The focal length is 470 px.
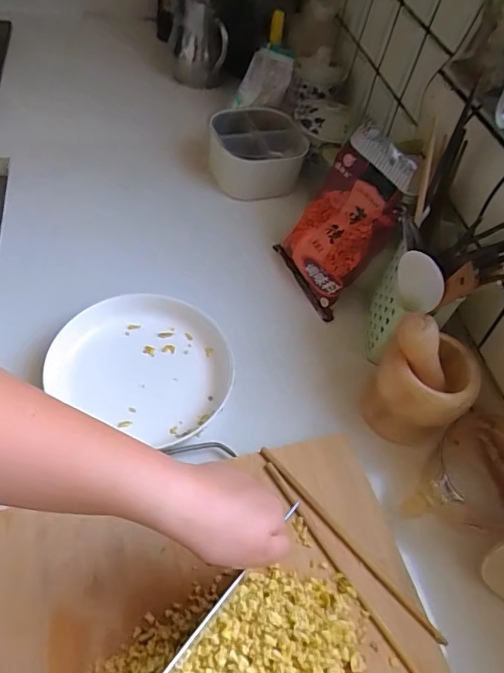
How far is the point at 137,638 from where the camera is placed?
15.28 inches

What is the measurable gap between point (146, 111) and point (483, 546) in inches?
34.46

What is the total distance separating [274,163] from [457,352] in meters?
0.376

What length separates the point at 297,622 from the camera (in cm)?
39.1

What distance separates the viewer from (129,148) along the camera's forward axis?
0.819m

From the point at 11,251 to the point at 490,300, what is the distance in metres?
0.800

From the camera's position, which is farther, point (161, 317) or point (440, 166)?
point (161, 317)

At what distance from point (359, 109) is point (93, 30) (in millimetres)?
677

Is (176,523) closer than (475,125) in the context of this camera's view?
Yes

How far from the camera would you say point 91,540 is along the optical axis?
1.417 ft

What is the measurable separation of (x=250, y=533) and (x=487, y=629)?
0.957 feet

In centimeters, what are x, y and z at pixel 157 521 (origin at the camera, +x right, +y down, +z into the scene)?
(-6.0, 11.8, 30.1)

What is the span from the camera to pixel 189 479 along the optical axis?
1.050ft

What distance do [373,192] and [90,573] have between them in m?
0.510

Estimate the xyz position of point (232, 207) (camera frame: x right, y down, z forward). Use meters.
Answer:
(-0.032, -0.215, 0.784)

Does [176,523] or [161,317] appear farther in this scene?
[161,317]

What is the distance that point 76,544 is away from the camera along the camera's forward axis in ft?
1.404

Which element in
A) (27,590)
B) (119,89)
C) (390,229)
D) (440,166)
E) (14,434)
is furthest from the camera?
(119,89)

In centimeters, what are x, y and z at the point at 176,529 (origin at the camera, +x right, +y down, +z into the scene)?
(-4.8, 12.4, 30.4)

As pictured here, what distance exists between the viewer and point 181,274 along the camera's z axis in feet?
2.926

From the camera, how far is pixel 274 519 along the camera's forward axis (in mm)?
345

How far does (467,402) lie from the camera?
1.563ft

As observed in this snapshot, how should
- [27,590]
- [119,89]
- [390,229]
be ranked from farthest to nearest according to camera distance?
1. [119,89]
2. [390,229]
3. [27,590]
